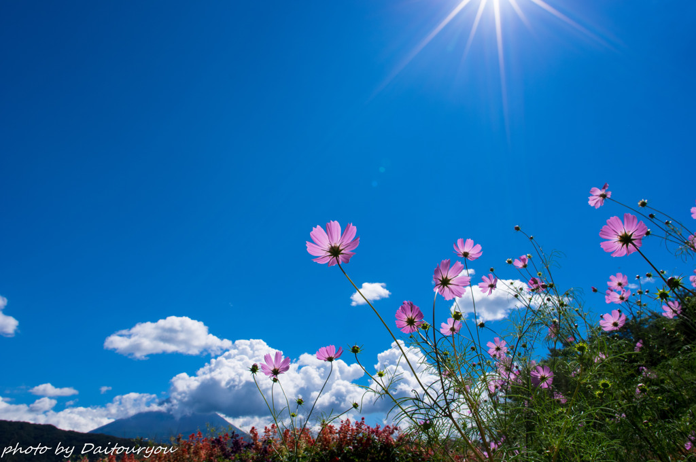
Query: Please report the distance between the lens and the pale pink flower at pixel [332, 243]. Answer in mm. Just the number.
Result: 530
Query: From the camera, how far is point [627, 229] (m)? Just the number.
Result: 0.547
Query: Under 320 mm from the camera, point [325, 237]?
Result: Nope
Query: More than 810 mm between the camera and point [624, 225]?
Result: Nope
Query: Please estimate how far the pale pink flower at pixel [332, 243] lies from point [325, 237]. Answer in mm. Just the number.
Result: 13
